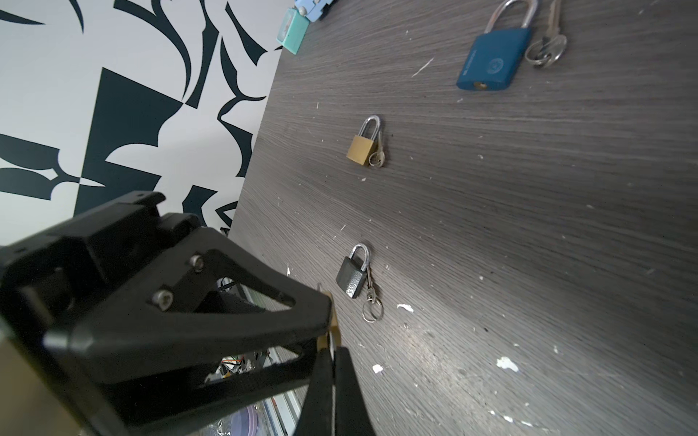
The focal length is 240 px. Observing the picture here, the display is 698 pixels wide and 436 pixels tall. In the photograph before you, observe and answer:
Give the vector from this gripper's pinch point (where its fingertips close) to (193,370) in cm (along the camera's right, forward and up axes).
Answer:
(-6.0, 1.2, -1.1)

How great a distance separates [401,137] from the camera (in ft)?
0.809

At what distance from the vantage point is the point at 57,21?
41.7 cm

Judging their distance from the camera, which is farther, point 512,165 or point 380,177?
point 380,177

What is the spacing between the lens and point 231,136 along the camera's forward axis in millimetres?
623

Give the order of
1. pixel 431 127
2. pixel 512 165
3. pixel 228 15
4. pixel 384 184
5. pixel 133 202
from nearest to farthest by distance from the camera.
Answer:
pixel 133 202, pixel 512 165, pixel 431 127, pixel 384 184, pixel 228 15

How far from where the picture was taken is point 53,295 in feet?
0.267

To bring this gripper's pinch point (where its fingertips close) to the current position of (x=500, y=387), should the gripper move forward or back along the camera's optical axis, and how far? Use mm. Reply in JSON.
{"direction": "forward", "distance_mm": 57}

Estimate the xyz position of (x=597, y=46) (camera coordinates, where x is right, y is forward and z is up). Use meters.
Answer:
(0.156, 0.144, 0.096)

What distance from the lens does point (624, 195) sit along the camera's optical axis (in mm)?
126

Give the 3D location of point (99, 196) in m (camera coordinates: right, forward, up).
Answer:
(-0.501, 0.523, 0.049)

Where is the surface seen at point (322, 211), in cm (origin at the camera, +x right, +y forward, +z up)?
(-1.5, 32.8, 1.1)

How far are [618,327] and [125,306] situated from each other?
0.215 metres

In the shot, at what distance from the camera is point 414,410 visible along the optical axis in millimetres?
189

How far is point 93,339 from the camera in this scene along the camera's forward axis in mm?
73

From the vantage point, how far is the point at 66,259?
85mm

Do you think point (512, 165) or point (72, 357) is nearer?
point (72, 357)

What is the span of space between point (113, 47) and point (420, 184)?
618 mm

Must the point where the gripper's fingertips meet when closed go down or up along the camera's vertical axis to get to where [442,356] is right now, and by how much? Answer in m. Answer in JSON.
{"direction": "down", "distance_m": 0.044}

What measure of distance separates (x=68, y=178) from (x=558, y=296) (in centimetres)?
75.4

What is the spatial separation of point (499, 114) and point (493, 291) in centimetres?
12.0

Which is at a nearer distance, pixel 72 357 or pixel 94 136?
pixel 72 357

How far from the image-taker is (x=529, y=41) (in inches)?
6.75

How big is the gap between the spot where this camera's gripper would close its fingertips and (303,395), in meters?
0.246

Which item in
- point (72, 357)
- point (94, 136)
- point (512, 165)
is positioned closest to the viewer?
point (72, 357)

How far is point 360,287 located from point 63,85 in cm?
62.9

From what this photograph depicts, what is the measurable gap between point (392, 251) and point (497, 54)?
162 millimetres
